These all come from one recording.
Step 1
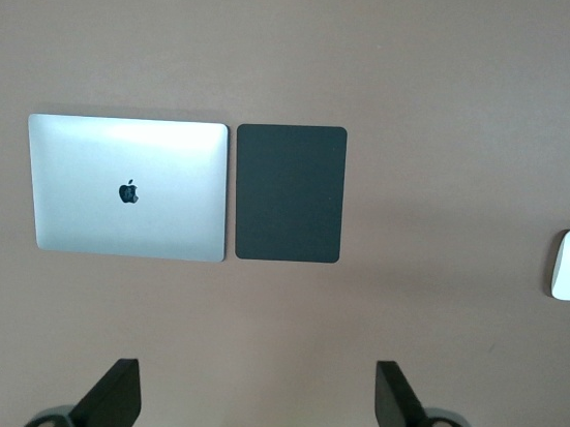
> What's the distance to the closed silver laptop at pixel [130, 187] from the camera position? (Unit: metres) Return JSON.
{"estimate_m": 0.613}
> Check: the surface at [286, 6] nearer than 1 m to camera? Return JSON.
{"estimate": true}
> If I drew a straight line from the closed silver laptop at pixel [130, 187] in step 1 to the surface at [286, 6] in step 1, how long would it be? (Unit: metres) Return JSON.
{"estimate_m": 0.348}
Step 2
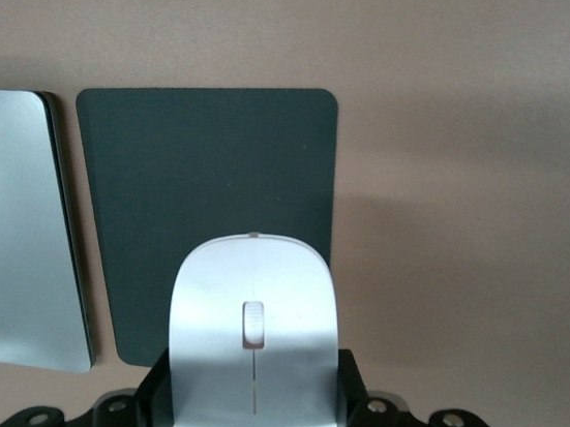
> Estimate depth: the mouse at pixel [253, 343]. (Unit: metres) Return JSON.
{"estimate_m": 0.133}
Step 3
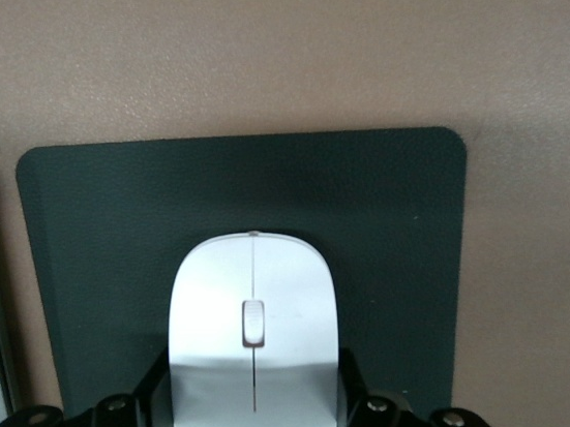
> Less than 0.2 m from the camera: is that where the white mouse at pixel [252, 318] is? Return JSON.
{"estimate": true}
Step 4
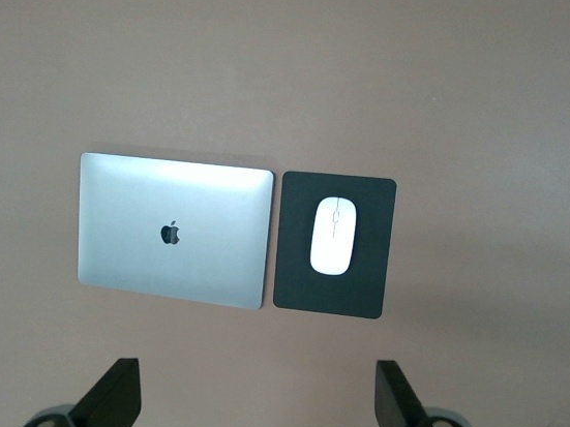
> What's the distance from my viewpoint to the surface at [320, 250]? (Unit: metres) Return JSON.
{"estimate_m": 0.586}
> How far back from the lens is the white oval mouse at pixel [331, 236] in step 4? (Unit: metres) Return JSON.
{"estimate_m": 0.581}
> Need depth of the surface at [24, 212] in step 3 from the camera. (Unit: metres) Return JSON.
{"estimate_m": 0.144}
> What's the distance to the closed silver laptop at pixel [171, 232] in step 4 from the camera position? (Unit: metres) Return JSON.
{"estimate_m": 0.611}
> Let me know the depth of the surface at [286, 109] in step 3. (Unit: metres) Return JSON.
{"estimate_m": 0.140}
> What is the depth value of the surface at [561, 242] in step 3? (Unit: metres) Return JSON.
{"estimate_m": 0.153}
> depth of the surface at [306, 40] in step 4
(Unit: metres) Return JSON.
{"estimate_m": 0.570}
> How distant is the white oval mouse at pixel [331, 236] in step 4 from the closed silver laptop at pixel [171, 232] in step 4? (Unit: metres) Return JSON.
{"estimate_m": 0.243}
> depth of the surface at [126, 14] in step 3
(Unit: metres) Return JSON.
{"estimate_m": 0.133}
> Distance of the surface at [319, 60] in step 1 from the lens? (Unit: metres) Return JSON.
{"estimate_m": 0.583}
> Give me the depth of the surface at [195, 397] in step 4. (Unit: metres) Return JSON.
{"estimate_m": 0.640}
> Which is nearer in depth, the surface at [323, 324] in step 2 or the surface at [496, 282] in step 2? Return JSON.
{"estimate": "surface at [323, 324] in step 2"}
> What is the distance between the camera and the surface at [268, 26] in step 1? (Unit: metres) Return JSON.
{"estimate_m": 0.577}
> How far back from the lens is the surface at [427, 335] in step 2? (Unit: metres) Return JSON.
{"estimate_m": 0.264}
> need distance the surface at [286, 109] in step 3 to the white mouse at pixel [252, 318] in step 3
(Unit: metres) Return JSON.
{"estimate_m": 0.073}
